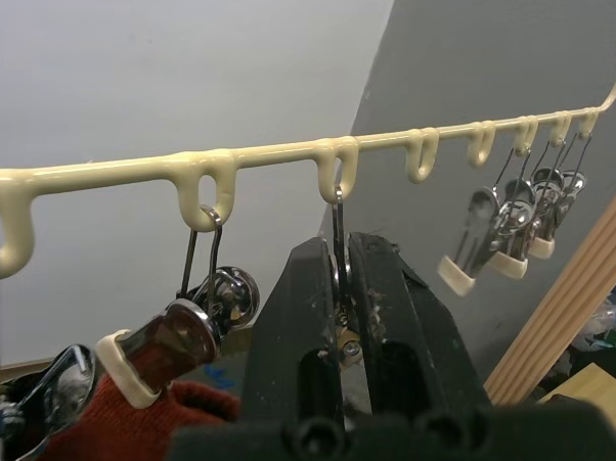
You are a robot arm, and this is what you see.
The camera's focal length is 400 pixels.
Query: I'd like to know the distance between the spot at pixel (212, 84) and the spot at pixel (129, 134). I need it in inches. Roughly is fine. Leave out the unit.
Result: 7
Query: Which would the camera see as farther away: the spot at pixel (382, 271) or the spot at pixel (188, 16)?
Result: spot at pixel (188, 16)
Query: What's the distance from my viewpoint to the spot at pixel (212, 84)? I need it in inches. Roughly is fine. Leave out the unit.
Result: 31
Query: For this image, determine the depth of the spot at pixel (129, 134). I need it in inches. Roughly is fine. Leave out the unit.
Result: 30
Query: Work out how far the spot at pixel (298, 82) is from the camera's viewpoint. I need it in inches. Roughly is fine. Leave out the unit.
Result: 34
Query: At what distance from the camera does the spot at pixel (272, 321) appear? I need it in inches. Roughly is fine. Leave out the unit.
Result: 3
